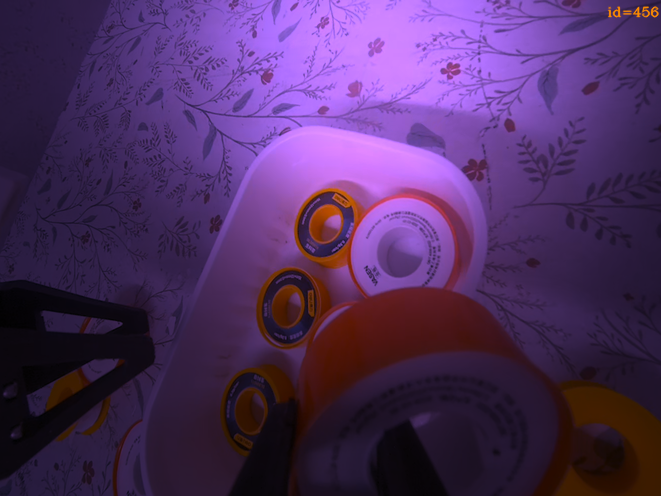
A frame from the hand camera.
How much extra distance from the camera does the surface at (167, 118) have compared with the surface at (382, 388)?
33.3 centimetres
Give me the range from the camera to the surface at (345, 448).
7.7 centimetres
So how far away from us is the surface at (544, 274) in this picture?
20.5 centimetres
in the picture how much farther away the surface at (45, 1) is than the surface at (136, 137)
11.2 centimetres
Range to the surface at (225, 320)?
25.1 centimetres
